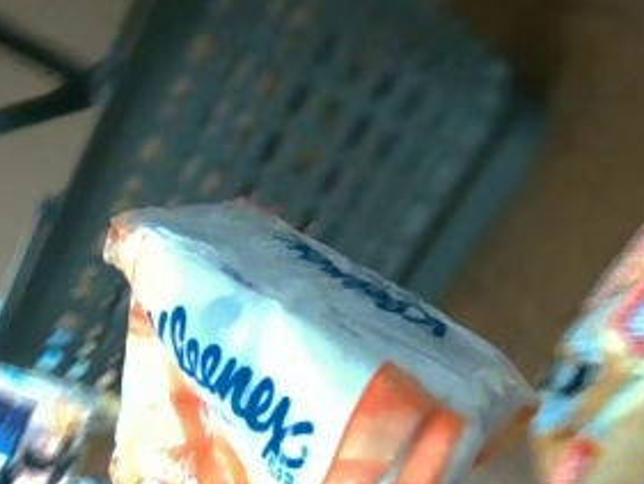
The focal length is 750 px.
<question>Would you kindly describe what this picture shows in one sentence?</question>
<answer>A white and orange Kleenex pack is seen up close in front of a blurry dark grey-blue slotted plastic basket, with parts of other colourful items at the left and right edges and a brown surface behind.</answer>
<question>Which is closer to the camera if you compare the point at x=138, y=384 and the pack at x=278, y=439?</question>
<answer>pack at x=278, y=439</answer>
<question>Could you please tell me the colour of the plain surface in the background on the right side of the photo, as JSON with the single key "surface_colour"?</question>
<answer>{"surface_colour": "brown"}</answer>
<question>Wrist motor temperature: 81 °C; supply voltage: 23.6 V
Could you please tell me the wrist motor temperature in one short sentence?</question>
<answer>The wrist motor temperature is 81 °C.</answer>
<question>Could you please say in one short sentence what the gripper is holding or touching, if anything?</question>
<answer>No gripper fingers are clearly visible, so I can't tell whether it is holding or touching anything.</answer>
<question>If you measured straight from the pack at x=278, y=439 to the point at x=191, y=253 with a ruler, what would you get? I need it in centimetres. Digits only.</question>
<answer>2.7</answer>
